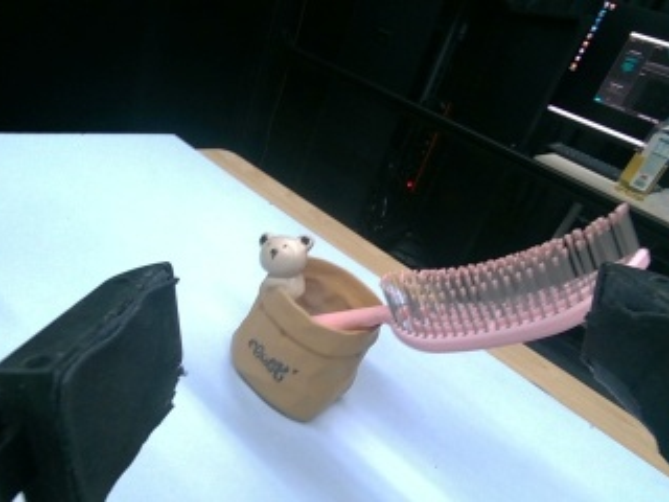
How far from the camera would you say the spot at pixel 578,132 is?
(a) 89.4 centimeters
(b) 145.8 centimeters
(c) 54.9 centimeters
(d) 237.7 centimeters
b
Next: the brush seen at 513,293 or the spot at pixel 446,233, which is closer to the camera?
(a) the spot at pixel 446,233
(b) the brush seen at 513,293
b
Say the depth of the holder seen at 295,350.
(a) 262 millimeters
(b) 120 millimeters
a
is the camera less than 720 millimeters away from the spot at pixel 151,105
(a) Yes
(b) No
b
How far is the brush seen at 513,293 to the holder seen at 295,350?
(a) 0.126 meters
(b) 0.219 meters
a
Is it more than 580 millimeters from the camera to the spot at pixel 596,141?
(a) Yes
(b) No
a
